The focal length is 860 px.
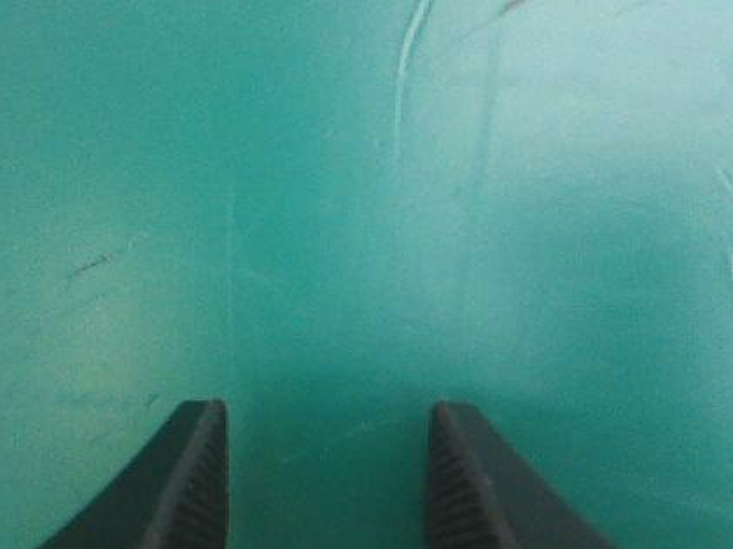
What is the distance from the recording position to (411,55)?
0.115m

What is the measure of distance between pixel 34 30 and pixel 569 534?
10.3cm

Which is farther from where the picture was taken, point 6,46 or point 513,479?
point 6,46

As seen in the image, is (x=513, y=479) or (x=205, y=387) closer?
(x=513, y=479)

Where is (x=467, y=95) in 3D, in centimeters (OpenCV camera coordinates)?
(1.3, -2.4, 11.4)

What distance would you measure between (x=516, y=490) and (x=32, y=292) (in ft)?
0.262

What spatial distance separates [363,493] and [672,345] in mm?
46

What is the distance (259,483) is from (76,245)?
0.148 ft

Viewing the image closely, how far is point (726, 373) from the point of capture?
0.109 m

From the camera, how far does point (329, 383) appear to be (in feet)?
0.399

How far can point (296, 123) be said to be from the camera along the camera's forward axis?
12.0 cm

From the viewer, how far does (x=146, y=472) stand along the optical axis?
0.316 feet

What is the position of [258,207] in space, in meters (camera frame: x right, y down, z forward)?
(-0.015, -0.010, 0.122)

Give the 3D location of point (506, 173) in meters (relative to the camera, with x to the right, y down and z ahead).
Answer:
(0.018, -0.013, 0.113)

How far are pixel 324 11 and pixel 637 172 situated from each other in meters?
0.046

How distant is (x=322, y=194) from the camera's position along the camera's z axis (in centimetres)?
11.9

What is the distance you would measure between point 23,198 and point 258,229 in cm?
3.9

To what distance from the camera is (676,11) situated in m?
0.107

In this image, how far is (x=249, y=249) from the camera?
12.3cm

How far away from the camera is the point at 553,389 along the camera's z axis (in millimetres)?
114
